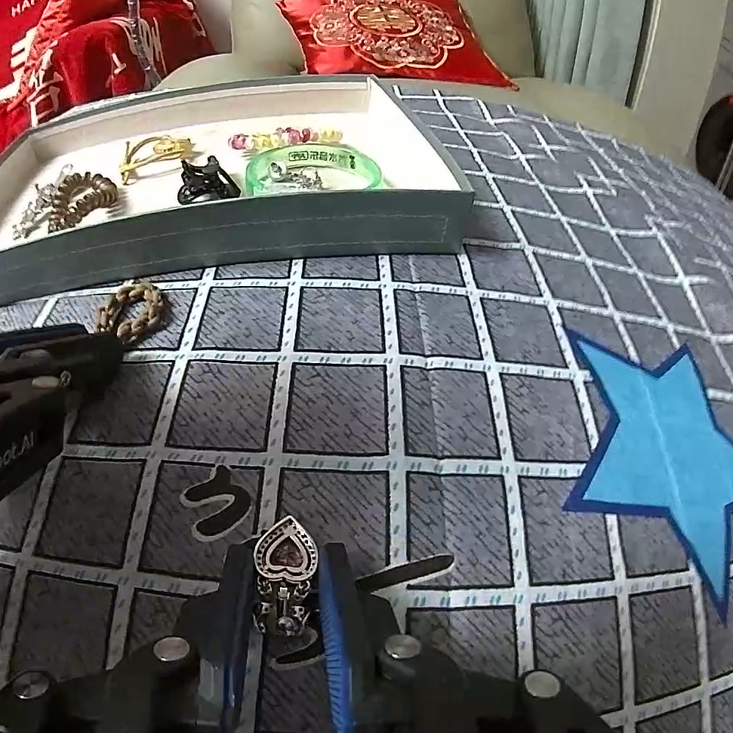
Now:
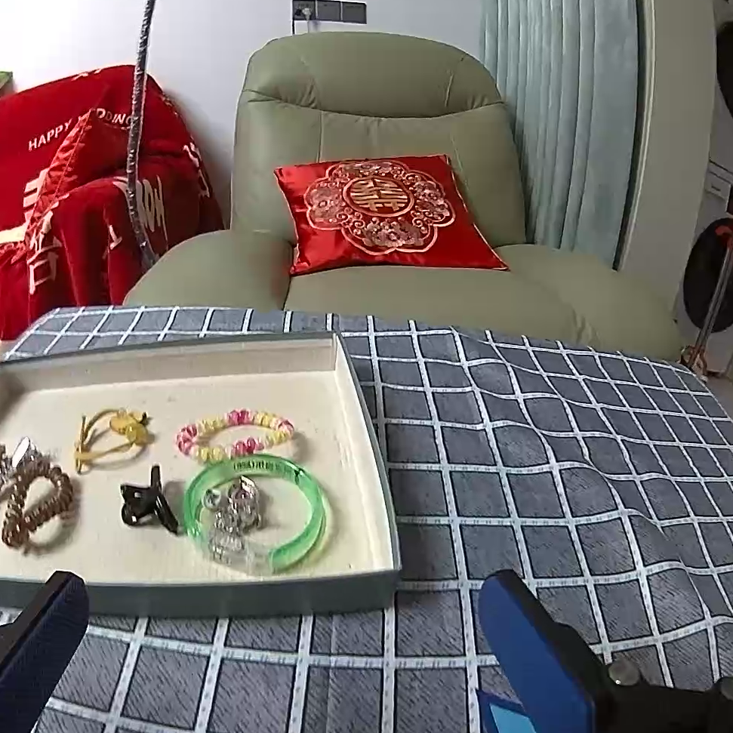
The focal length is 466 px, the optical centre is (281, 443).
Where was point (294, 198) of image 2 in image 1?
[299, 23]
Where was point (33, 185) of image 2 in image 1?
[21, 45]
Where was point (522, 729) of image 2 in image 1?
[614, 368]
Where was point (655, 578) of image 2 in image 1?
[696, 288]
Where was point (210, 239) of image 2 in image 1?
[215, 59]
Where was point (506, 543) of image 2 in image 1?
[557, 229]
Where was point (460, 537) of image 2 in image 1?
[514, 217]
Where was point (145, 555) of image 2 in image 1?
hidden
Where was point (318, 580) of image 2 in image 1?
[395, 194]
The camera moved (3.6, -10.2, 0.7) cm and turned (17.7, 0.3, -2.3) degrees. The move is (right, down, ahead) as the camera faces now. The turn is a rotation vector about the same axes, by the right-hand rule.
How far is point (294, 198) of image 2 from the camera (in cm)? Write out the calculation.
In image 1: (299, 23)
Lens distortion: too large to triangulate
Depth by eye ≈ 90.4 cm
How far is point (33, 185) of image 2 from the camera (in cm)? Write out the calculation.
In image 1: (21, 45)
Lens distortion: too large to triangulate
Depth by eye ≈ 117.6 cm
